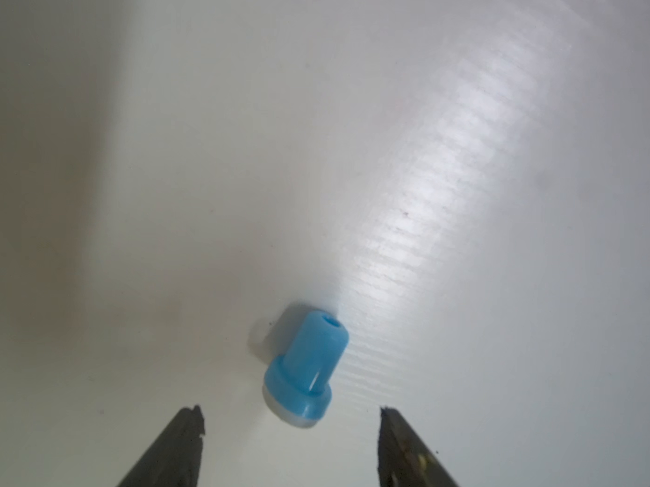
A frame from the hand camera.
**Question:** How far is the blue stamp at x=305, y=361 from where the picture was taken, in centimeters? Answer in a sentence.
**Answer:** The blue stamp at x=305, y=361 sits about 11.0 centimeters away.

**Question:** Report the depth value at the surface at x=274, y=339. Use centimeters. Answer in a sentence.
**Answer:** It's about 12.4 centimeters away.

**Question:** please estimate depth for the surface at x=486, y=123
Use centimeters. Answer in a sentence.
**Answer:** Its depth is about 10.4 centimeters.

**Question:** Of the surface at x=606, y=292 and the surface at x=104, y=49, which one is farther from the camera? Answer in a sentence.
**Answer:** The surface at x=606, y=292 is the more distant one.

